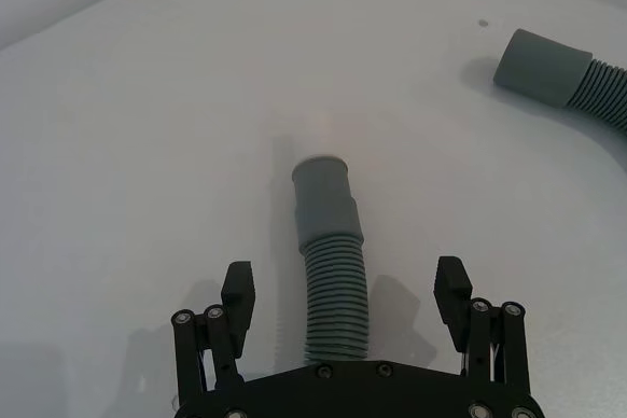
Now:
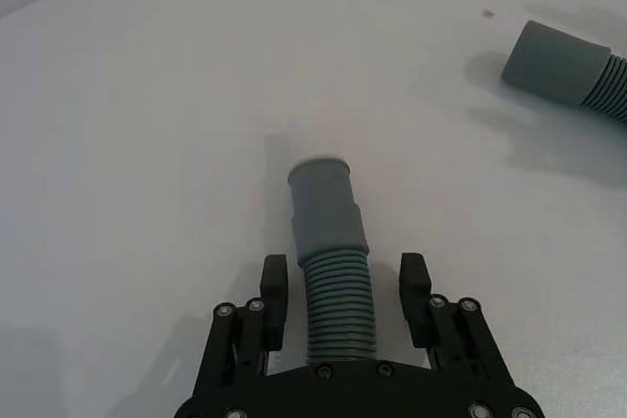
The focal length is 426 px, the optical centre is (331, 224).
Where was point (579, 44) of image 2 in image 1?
[562, 50]
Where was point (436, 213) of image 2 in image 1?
[429, 207]
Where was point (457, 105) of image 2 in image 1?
[451, 107]
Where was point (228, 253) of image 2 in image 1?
[239, 242]
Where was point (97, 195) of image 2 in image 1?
[122, 191]
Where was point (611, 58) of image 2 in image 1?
[592, 63]
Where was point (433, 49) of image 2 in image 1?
[430, 56]
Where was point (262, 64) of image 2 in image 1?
[271, 72]
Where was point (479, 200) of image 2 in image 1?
[469, 195]
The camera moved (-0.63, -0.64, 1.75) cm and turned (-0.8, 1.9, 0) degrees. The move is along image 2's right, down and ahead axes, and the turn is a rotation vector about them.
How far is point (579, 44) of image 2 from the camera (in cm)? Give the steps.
Same point in image 1: (562, 50)
Lens distortion: small
Without the rotation = (562, 50) rotated by (0.8, -1.9, 0) degrees = (545, 46)
Disparity in x = 545 - 579 = -34 px
Pixels from centre = 545 - 331 = 214 px
Depth = (focal length * move right - pixels from centre * move ahead) / disparity = (426 * (-0.63) - 214 * 1.75) / (-34) = (-268.38 - 374.5) / (-34) = -642.88 / (-34) = 18.9 cm
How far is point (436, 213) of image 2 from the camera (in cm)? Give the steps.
Same point in image 1: (429, 207)
Lens distortion: small
Without the rotation = (429, 207) rotated by (0.8, -1.9, 0) degrees = (414, 201)
Disparity in x = 414 - 436 = -22 px
Pixels from centre = 414 - 331 = 83 px
Depth = (focal length * move right - pixels from centre * move ahead) / disparity = (426 * (-0.63) - 83 * 1.75) / (-22) = (-268.38 - 145.25) / (-22) = -413.63 / (-22) = 18.8 cm
